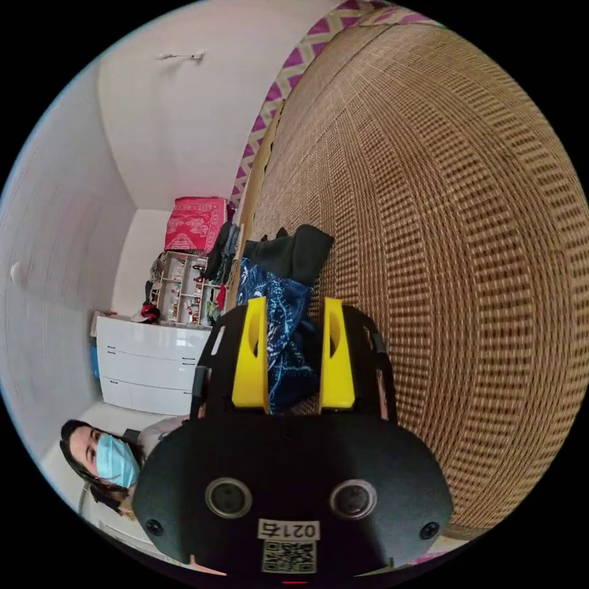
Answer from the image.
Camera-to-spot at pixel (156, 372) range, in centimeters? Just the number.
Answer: 219
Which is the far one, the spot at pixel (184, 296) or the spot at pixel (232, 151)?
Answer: spot at pixel (184, 296)
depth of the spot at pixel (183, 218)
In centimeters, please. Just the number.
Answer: 267
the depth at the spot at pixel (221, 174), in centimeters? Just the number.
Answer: 220
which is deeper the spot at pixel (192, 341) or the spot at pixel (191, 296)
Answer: spot at pixel (191, 296)
